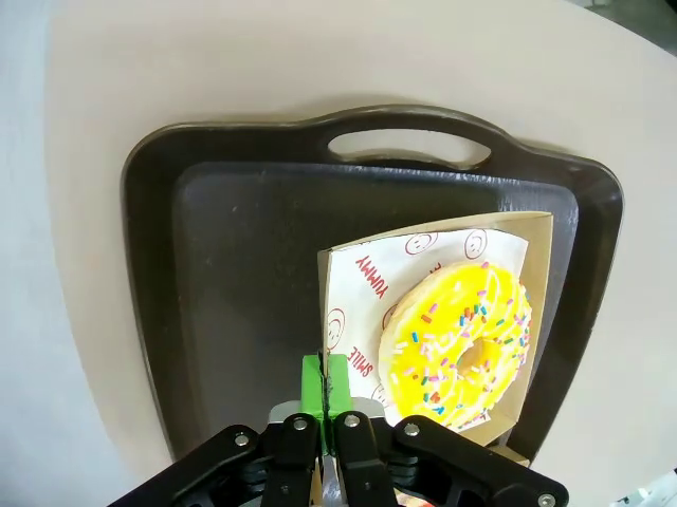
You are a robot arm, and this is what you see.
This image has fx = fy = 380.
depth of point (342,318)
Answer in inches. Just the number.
6.3

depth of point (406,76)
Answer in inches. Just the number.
7.2

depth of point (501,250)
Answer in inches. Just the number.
6.8

